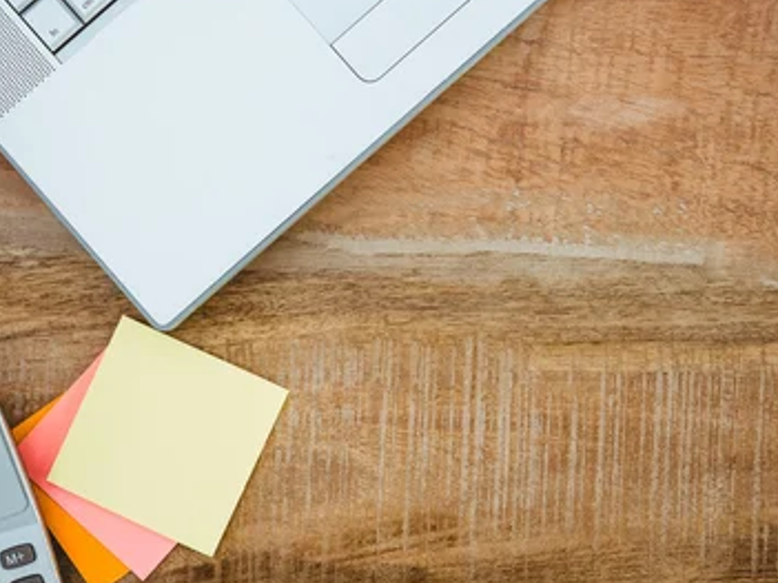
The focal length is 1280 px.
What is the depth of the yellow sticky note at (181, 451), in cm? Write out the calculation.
Edges: (83, 397), (252, 475)
True size ≈ 9.9 cm
Size in pixels = √((252 − 83)² + (475 − 397)²) = 186 px
Distance = focal length × true size ÷ size in pixels = 1280 × 9.9 ÷ 186 = 68.1 cm
